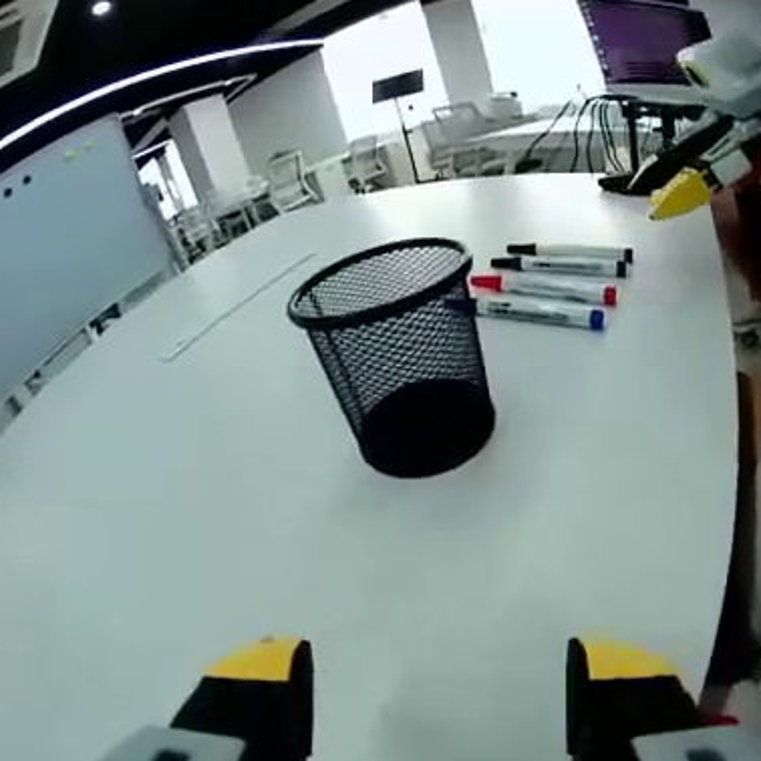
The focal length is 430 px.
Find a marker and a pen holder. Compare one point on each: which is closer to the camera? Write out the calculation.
Marker: pixel (534, 284), depth ≈ 33.4 cm
Pen holder: pixel (387, 321), depth ≈ 16.1 cm
Depths: 16.1 < 33.4
Answer: pen holder
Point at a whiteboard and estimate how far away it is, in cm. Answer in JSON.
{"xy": [95, 254], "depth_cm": 86.0}
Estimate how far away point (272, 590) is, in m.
0.19
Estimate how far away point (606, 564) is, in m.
0.16
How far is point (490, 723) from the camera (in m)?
0.13
